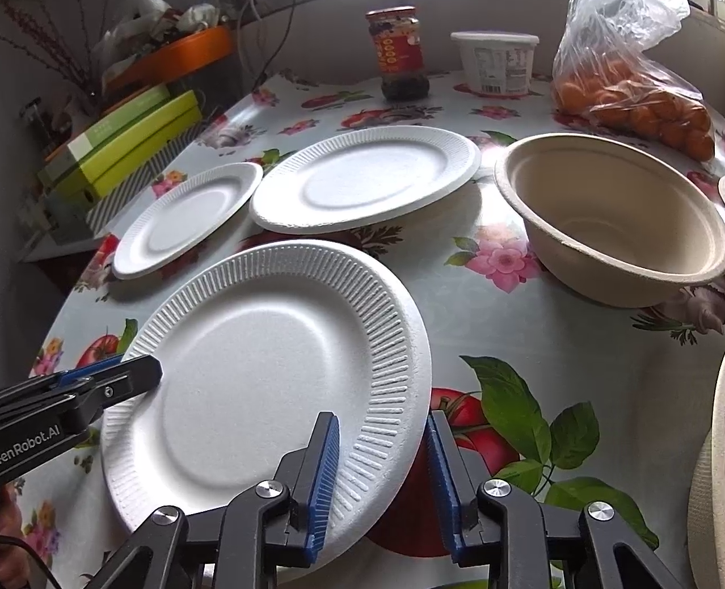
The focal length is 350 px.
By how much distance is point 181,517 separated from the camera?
0.061 m

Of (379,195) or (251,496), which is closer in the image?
(251,496)

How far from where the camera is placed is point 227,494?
0.116 metres

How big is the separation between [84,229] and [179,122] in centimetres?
26.1

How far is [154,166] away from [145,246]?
0.297m

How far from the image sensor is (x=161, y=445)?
136 mm

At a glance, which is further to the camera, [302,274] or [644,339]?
[302,274]

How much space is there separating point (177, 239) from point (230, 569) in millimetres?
298

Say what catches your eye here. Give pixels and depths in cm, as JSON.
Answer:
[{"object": "sauce jar", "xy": [399, 54], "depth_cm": 37.0}, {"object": "white tub", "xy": [495, 63], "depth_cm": 34.6}]

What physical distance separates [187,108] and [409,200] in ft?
1.895

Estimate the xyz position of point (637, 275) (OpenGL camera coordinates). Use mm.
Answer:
(97, 10, -96)

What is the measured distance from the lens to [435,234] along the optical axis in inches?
8.00

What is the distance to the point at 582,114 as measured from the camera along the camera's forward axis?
0.301 metres

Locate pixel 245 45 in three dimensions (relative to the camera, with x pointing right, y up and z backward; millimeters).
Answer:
(-258, 553, -593)

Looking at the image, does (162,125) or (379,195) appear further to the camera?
(162,125)

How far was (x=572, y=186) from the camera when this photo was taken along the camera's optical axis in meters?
0.180

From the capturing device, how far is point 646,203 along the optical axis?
0.506 ft

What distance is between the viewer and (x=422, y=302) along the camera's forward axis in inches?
6.69
